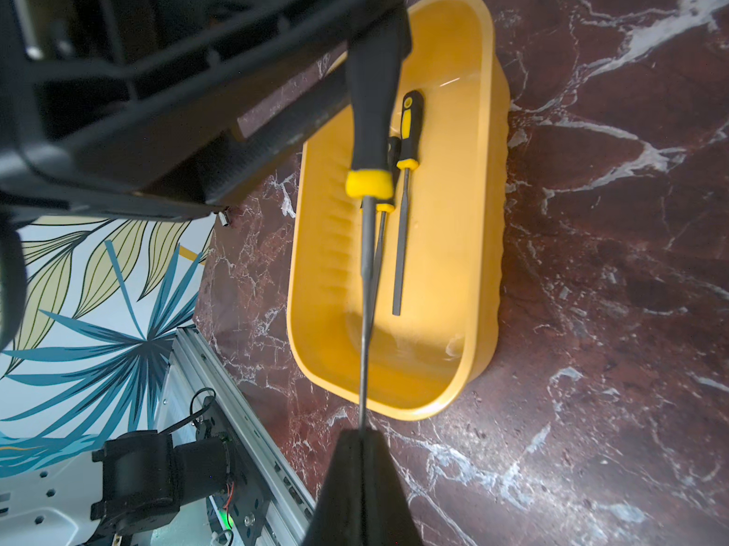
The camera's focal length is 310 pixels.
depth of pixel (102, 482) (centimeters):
30.0
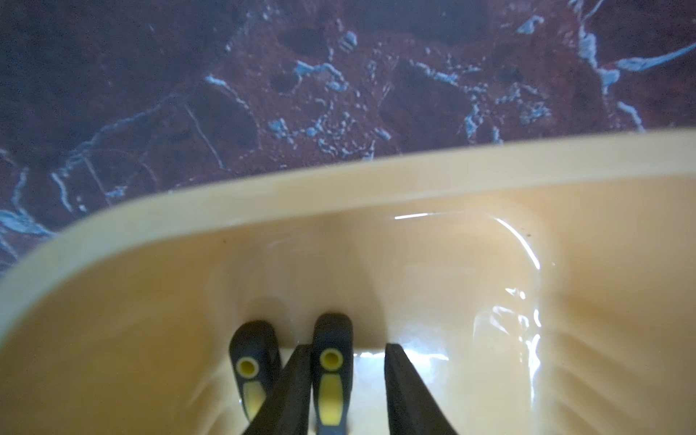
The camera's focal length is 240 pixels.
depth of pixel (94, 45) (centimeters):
8.9
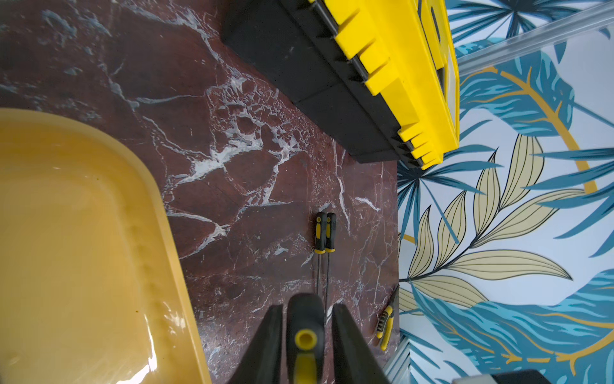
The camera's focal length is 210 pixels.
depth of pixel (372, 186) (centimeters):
51.7
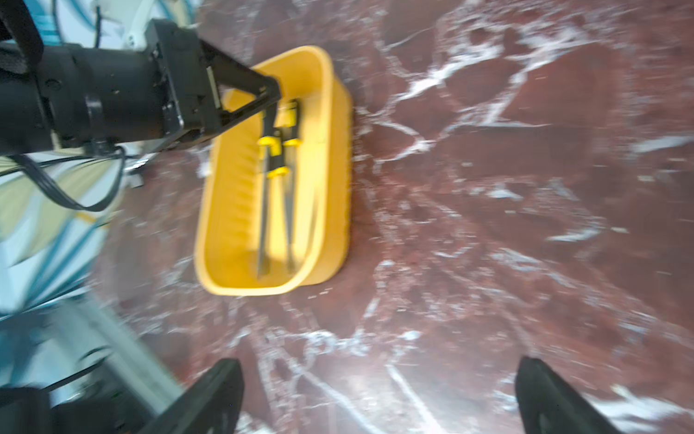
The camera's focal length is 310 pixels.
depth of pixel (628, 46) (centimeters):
22.6
